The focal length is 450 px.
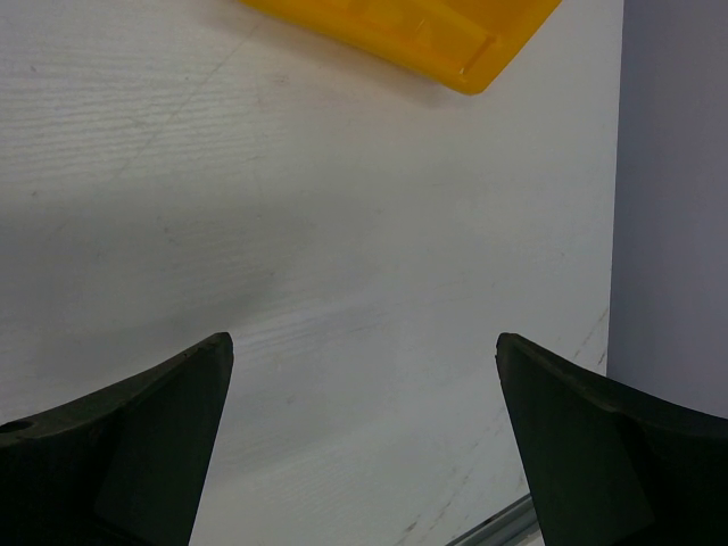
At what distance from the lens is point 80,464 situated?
7.0 centimetres

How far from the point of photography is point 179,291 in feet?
0.594

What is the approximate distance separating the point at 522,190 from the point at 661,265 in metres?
0.171

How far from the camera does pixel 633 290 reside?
0.379m

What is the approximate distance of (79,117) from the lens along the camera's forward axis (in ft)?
0.504

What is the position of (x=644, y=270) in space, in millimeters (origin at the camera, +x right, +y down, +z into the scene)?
(225, -8, 367)

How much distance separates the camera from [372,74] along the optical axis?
0.672 feet

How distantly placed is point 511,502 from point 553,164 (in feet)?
0.805

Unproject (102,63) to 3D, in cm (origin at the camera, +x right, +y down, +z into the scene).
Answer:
(-9.4, -7.5, 15.4)

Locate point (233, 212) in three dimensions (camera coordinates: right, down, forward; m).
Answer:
(-0.058, -0.028, 0.186)

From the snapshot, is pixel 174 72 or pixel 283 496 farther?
pixel 283 496

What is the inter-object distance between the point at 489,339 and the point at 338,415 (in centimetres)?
10.8

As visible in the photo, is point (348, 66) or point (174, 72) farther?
point (348, 66)

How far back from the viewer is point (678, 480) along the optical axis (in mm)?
63

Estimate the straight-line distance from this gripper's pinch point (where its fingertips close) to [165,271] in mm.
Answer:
88

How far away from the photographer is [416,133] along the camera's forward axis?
223 mm

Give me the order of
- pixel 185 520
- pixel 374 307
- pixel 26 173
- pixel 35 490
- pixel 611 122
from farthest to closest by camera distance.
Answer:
pixel 611 122 > pixel 374 307 > pixel 26 173 > pixel 185 520 > pixel 35 490

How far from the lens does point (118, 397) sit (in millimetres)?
91

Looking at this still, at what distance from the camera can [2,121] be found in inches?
5.67

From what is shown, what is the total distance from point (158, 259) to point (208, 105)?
0.064 metres

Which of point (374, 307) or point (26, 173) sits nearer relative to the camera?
point (26, 173)

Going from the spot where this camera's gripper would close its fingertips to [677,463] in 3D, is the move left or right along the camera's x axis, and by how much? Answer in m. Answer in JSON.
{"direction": "right", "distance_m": 0.045}

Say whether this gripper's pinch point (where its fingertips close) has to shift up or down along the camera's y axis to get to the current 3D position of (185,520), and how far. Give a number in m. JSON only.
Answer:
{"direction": "down", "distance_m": 0.042}

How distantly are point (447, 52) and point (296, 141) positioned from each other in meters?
0.079

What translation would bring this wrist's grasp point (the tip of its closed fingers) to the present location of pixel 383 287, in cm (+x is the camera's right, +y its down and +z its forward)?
(0.7, -1.4, 8.2)

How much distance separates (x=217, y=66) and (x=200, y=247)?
0.232 feet

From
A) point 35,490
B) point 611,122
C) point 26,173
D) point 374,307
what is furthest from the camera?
point 611,122
